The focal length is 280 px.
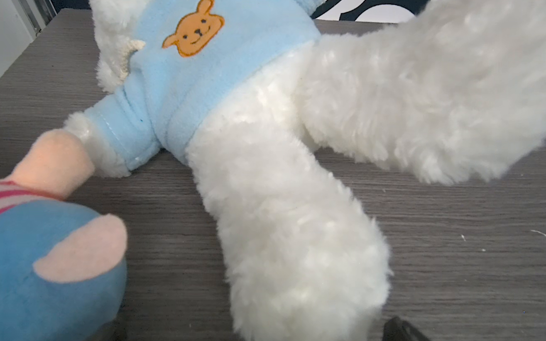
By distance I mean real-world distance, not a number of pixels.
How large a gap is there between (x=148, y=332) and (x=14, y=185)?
0.302 ft

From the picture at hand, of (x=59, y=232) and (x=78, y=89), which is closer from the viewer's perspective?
(x=59, y=232)

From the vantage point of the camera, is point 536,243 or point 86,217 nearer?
point 86,217

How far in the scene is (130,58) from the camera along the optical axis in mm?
188

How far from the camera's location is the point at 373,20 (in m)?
0.433

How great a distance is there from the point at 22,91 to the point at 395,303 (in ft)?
1.203

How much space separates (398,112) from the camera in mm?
119

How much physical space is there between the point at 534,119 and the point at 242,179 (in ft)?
0.333

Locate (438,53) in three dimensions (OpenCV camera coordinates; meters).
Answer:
(0.059, -0.040, 0.110)

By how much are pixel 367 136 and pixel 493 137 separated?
43mm

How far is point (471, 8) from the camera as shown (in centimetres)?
10.4

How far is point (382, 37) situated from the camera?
13.2 cm

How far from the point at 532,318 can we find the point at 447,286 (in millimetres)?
45

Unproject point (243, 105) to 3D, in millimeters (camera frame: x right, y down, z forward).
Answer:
(-16, -32, 146)

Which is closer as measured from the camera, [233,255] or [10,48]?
[233,255]

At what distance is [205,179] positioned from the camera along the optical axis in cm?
13.6

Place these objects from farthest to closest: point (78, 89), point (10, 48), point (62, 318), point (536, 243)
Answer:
point (10, 48), point (78, 89), point (536, 243), point (62, 318)

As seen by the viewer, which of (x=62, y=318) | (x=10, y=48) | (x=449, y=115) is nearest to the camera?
(x=62, y=318)

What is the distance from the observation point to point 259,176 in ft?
0.395

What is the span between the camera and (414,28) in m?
0.120

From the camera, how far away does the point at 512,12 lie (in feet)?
0.316

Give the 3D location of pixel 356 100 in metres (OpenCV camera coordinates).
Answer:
(0.037, -0.029, 0.132)

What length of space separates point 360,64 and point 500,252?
0.160 m
